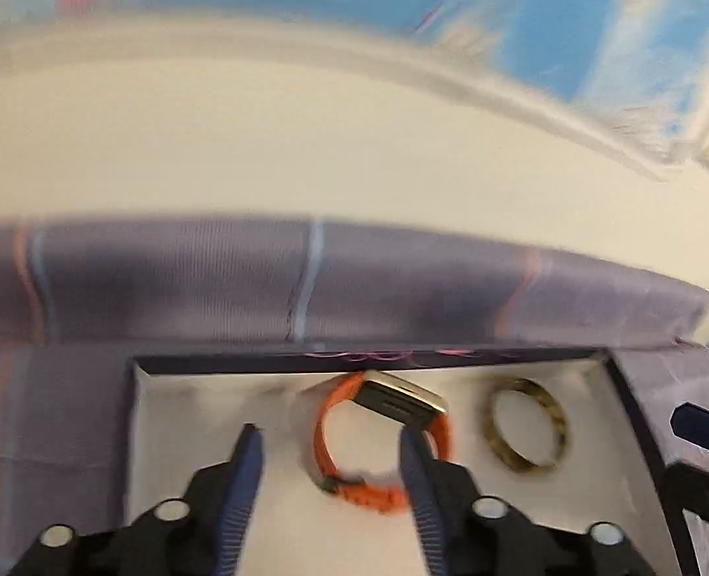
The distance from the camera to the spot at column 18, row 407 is 14 cm.
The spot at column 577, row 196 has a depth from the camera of 27 cm.
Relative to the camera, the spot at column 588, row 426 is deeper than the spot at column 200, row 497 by 15 cm.
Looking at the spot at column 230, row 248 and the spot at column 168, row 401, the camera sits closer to the spot at column 168, row 401.
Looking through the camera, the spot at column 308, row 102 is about 19 cm away.
